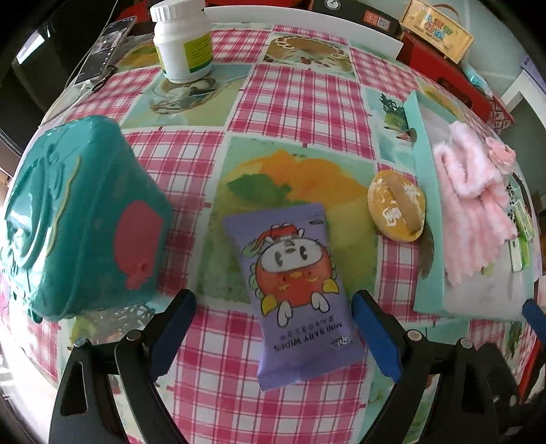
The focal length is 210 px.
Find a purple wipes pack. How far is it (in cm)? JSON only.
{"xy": [294, 290], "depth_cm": 10.3}
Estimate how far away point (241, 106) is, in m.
0.156
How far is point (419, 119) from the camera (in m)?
0.141
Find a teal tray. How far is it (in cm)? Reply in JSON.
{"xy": [430, 193], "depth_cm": 12.1}
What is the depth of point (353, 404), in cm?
9.9
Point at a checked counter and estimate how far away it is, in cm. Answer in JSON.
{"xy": [300, 92], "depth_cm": 16.7}
